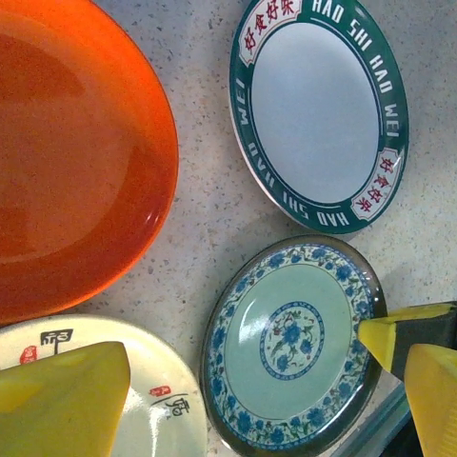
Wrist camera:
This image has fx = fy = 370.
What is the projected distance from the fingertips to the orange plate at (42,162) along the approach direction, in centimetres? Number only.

9.6

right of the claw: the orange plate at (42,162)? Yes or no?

no

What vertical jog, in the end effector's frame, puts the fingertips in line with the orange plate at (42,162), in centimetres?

up 2.2

